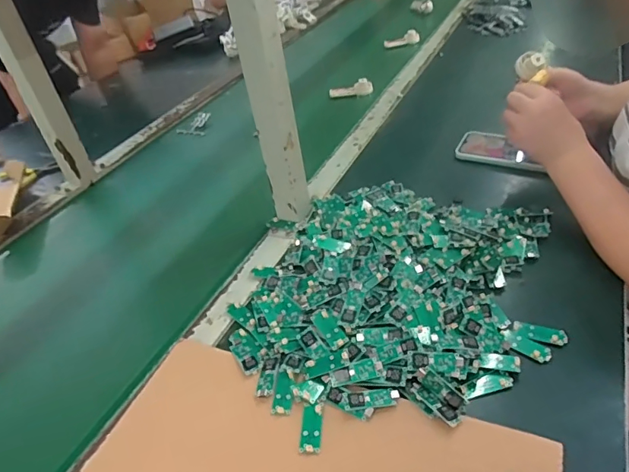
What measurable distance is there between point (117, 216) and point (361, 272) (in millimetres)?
515

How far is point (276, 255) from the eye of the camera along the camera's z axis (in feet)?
2.064

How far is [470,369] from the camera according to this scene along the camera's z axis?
0.445 m

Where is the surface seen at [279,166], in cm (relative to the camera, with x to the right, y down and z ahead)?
(-4.6, -9.2, 63.1)

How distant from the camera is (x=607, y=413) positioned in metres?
0.419

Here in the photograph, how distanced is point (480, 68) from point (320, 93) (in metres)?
0.377

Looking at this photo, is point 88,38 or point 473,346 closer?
point 473,346

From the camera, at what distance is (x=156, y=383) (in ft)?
1.650

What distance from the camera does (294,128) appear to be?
61.6cm

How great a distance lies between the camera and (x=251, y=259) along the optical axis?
63.9 cm

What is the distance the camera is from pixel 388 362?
18.25 inches

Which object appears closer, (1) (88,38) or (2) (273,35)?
(2) (273,35)

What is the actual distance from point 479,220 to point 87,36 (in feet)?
4.418

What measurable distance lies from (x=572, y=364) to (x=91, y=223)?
756mm

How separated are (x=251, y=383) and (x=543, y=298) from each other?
0.334 meters

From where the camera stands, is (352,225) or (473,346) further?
(352,225)

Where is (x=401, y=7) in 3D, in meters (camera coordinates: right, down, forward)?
(0.286, -0.745, 1.552)

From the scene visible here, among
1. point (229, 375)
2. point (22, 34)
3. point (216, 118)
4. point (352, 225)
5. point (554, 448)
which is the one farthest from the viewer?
point (216, 118)

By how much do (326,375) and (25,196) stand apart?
0.682 meters

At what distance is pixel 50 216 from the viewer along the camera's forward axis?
82.2 centimetres

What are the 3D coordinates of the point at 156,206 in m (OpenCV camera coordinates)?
(-0.286, -0.054, 0.879)

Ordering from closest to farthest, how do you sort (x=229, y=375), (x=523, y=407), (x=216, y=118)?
(x=523, y=407) → (x=229, y=375) → (x=216, y=118)

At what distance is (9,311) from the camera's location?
739 millimetres
